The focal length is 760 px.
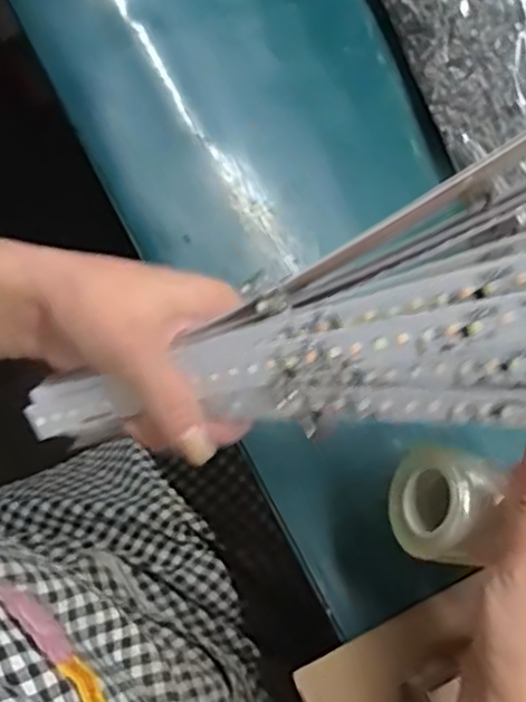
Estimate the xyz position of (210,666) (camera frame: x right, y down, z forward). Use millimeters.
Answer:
(-30, 185, 439)

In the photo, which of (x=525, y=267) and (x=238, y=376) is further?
(x=238, y=376)

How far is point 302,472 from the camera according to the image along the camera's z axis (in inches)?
19.05

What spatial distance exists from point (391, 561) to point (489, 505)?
0.442 ft

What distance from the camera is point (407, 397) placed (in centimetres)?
29.3

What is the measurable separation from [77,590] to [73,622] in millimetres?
13

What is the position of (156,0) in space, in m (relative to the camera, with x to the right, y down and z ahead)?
(-0.072, -0.240, 0.532)

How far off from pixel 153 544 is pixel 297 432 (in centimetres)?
12.5

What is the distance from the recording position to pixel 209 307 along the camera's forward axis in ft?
1.123

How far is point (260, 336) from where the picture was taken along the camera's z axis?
314 mm

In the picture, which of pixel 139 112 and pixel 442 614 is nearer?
pixel 442 614

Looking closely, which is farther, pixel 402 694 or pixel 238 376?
pixel 402 694

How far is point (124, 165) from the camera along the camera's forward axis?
495mm

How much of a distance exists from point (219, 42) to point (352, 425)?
0.917 ft

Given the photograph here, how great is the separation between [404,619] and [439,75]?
34.2cm

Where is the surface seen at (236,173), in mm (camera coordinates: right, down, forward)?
(-16, -113, 489)

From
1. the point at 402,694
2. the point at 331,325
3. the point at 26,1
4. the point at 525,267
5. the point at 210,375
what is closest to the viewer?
the point at 525,267

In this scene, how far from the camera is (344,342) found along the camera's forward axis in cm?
29.1

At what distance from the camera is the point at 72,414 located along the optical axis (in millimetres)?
362

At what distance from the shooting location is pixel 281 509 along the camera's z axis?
1.582ft

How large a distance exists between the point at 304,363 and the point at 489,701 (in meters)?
0.157

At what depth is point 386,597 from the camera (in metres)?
0.454

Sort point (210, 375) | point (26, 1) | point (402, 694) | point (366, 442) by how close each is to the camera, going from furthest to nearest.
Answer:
point (26, 1), point (366, 442), point (402, 694), point (210, 375)
